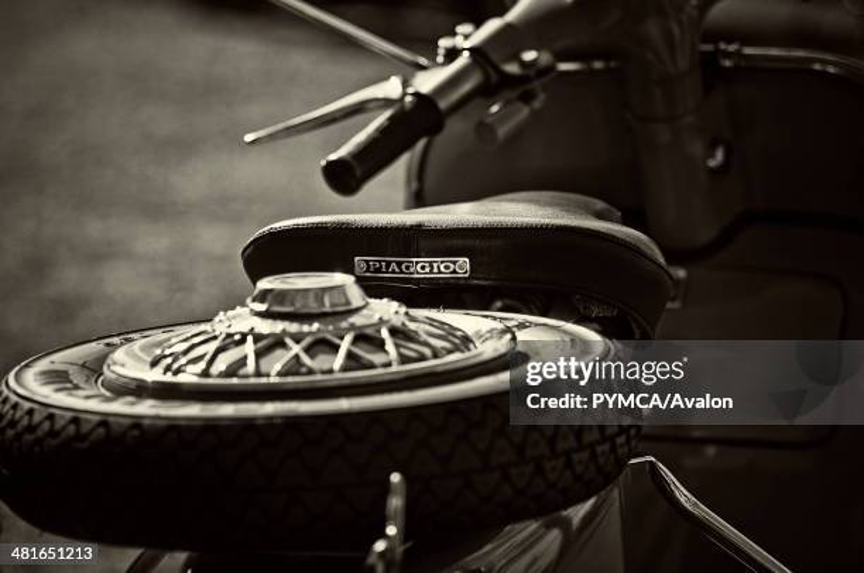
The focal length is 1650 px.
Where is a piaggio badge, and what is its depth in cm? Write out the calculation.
Pixel: (411, 267)
Opposite edges: (355, 267), (470, 267)
Apparent size = 470 - 355 = 115 px
True size ≈ 8.0 cm
Distance = focal length × true size / apparent size = 1650 × 8.0 / 115 = 114.8 cm
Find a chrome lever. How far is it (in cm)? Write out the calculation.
Pixel: (333, 112)
Opposite edges: (244, 143), (404, 86)
Apparent size = √((404 - 244)² + (143 - 86)²) = 170 px
True size ≈ 14.2 cm
Distance = focal length × true size / apparent size = 1650 × 14.2 / 170 = 137.8 cm
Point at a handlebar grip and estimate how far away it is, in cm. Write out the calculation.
Pixel: (381, 143)
Opposite edges: (328, 184), (435, 103)
Apparent size = √((435 - 328)² + (184 - 103)²) = 134 px
True size ≈ 10.3 cm
Distance = focal length × true size / apparent size = 1650 × 10.3 / 134 = 126.8 cm
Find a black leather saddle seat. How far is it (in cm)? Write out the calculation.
Pixel: (480, 250)
Opposite edges: (252, 237), (662, 258)
Apparent size = √((662 - 252)² + (258 - 237)²) = 411 px
True size ≈ 28.3 cm
Distance = focal length × true size / apparent size = 1650 × 28.3 / 411 = 113.6 cm
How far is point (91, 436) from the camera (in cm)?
84.1
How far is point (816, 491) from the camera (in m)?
1.459
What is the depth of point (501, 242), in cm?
111.7
